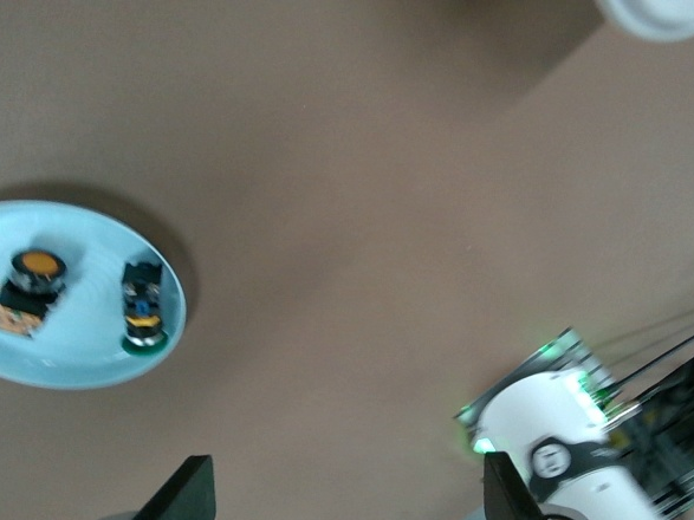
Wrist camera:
(1) For this image, determine the depth of the orange switch at column 33, row 283. In meters, please. Return JSON.
Solution: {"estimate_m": 0.345}
(2) Where's the orange switch at column 33, row 283 relative to the claw, left or right? Return JSON.
Solution: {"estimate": "left"}
(3) Where's the light-blue plate at column 83, row 355 relative to the claw, left or right? Return JSON.
Solution: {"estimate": "left"}
